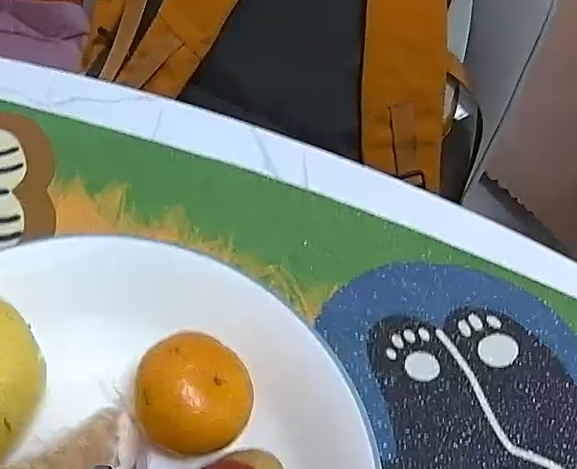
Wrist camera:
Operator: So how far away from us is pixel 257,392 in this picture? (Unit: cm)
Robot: The camera is 22.2 cm from pixel 257,392.
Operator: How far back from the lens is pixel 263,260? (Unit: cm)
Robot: Around 29.3 cm.
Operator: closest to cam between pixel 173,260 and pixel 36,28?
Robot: It's pixel 173,260.
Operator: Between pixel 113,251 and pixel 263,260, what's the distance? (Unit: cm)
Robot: Close to 7.8 cm.
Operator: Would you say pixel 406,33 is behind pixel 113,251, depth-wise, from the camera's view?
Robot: yep
